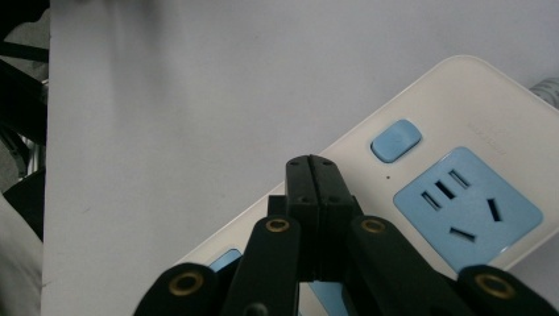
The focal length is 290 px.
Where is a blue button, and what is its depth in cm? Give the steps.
Position in the image: (396, 140)
Endpoints: (376, 156), (414, 126)
Size in pixels = √((414 - 376)² + (156 - 126)²) = 48 px
True size ≈ 1.9 cm
Distance from the camera = focal length × true size / size in pixels = 290 × 1.9 / 48 = 11.5 cm
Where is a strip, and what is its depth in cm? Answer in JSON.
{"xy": [422, 198], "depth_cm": 10.2}
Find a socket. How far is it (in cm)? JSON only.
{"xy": [466, 208], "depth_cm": 9.8}
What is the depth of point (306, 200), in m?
0.076
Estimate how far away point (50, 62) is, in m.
0.234
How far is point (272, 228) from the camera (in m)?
0.068
